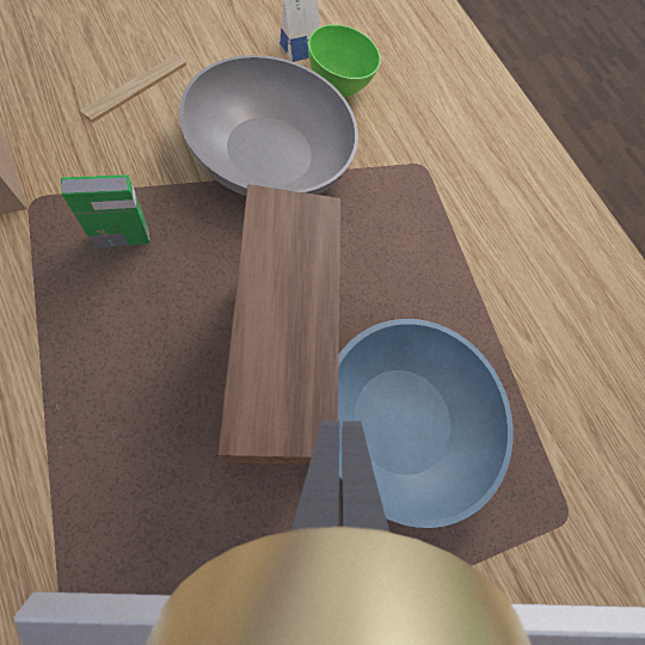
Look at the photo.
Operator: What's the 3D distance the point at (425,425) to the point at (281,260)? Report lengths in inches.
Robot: 8.2
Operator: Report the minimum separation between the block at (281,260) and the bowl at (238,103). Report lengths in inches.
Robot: 2.5
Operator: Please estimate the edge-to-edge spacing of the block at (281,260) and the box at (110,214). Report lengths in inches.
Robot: 3.5
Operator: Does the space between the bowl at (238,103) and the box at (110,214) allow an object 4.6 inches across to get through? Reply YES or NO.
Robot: NO
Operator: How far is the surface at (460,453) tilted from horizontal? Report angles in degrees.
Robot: 37
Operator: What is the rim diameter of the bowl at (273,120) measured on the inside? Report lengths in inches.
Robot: 6.6
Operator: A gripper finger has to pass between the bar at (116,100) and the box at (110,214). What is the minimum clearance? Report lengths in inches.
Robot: 5.0
